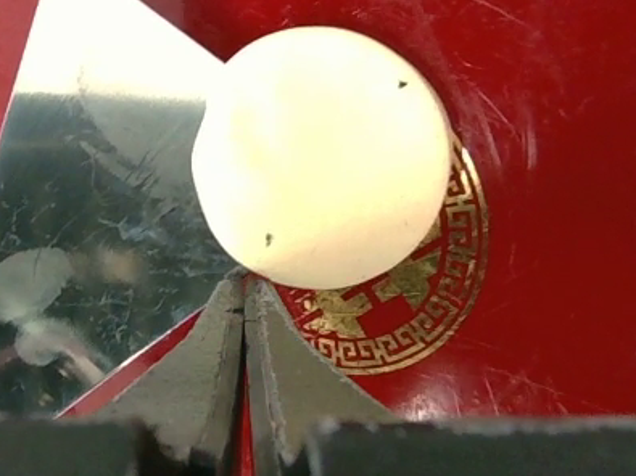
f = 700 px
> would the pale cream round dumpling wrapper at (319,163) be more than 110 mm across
no
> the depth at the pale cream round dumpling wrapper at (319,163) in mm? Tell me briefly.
136 mm, roughly.
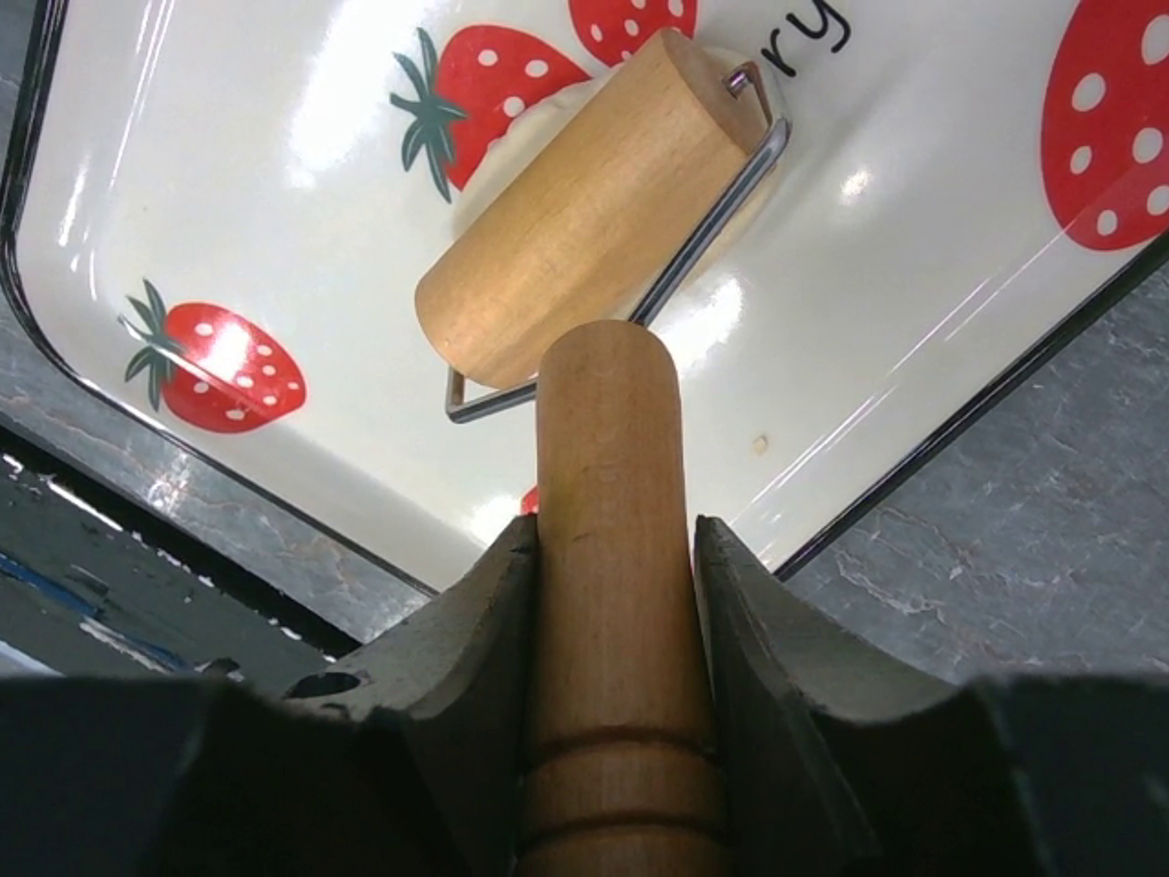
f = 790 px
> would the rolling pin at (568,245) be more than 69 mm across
no
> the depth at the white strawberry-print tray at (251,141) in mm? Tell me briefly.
225 mm, roughly.
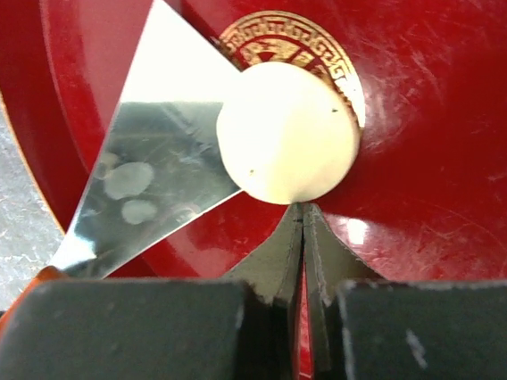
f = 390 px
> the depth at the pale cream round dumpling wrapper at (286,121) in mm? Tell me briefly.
137 mm, roughly.
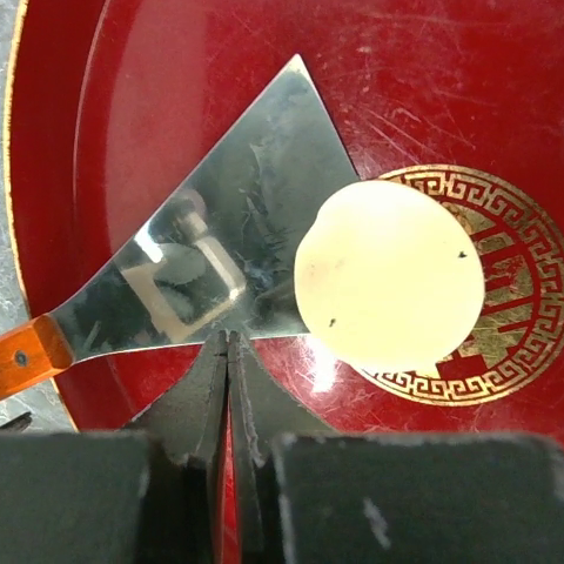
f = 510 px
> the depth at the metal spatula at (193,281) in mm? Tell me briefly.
173 mm, roughly.
